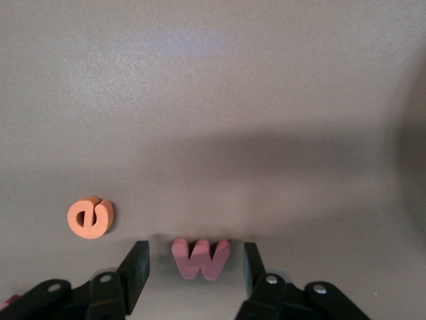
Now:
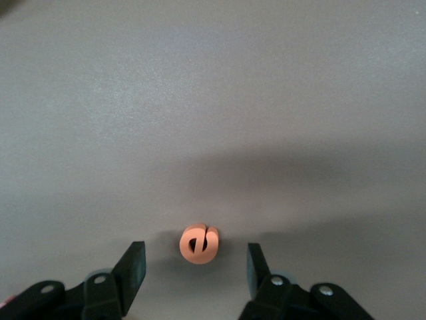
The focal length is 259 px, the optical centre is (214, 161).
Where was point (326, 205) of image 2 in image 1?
[228, 180]
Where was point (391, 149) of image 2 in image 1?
[300, 118]
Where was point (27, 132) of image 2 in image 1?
out of view
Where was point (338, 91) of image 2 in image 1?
[240, 50]
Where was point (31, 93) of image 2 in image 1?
out of view
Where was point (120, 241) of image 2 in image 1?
[10, 213]
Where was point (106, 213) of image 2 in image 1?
out of view
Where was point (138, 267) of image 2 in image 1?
on the gripper
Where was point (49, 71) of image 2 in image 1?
out of view
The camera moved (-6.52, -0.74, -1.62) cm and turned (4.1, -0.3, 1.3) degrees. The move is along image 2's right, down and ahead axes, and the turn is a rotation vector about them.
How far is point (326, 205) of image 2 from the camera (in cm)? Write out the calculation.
In image 1: (228, 180)
Lens distortion: small
Without the rotation = (228, 180) rotated by (-4.1, 0.3, -1.3) degrees = (230, 198)
Disparity in x = 230 − 326 = -96 px
Pixels from centre = 230 − 214 = 16 px
Depth = (focal length × move right − pixels from centre × move ahead) / disparity = (259 × (-6.52) − 16 × (-1.62)) / (-96) = (-1688.68 − (-25.92)) / (-96) = -1662.76 / (-96) = 17.3 cm
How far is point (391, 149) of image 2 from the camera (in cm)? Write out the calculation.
In image 1: (300, 118)
Lens distortion: small
Without the rotation = (300, 118) rotated by (-4.1, 0.3, -1.3) degrees = (300, 135)
Disparity in x = 300 − 391 = -91 px
Pixels from centre = 300 − 214 = 86 px
Depth = (focal length × move right − pixels from centre × move ahead) / disparity = (259 × (-6.52) − 86 × (-1.62)) / (-91) = (-1688.68 − (-139.32)) / (-91) = -1549.36 / (-91) = 17.0 cm
